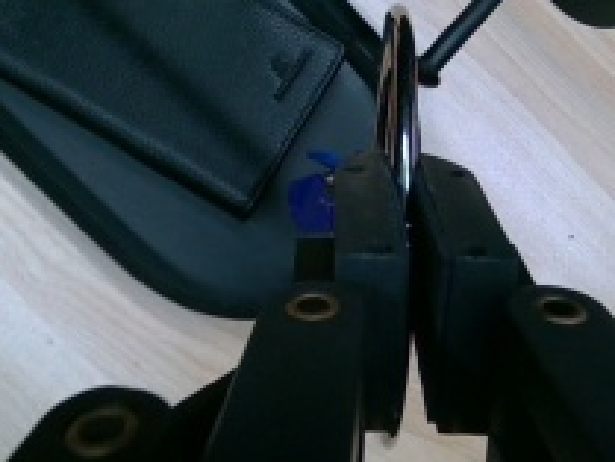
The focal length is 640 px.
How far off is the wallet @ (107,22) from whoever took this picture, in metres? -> 0.297 m
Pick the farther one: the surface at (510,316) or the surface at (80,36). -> the surface at (80,36)
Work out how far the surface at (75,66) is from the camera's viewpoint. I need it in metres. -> 0.292 m
